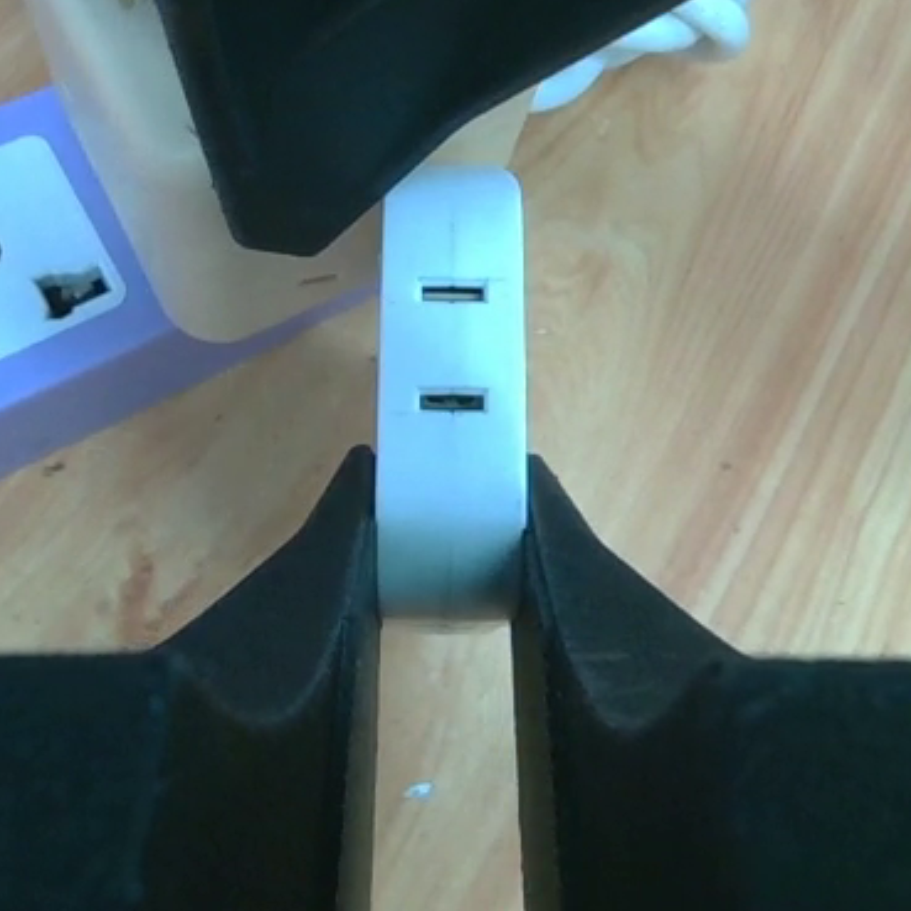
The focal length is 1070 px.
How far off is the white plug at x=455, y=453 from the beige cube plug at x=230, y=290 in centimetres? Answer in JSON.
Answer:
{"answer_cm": 4.5}
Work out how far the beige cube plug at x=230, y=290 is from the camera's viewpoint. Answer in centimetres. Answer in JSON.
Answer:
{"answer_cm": 14.3}
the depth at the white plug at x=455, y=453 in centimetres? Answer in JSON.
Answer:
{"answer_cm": 11.6}
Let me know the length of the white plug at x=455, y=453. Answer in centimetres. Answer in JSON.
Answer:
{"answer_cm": 5.2}
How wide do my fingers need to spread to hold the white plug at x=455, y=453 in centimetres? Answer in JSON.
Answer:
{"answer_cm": 1.6}
